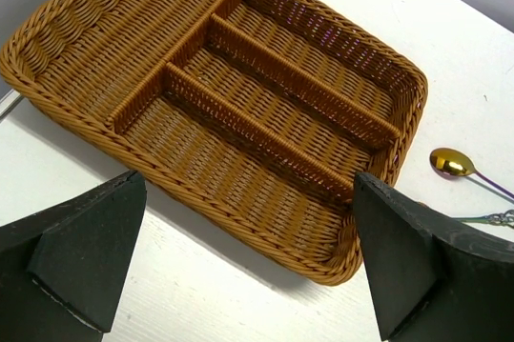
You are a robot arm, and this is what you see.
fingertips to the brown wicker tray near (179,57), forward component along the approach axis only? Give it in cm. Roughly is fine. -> 24 cm
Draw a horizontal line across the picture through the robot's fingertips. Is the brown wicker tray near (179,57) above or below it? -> above
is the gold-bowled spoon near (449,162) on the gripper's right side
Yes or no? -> yes
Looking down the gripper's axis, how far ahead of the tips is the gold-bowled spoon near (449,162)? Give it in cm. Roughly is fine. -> 20 cm
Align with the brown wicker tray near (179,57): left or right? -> left
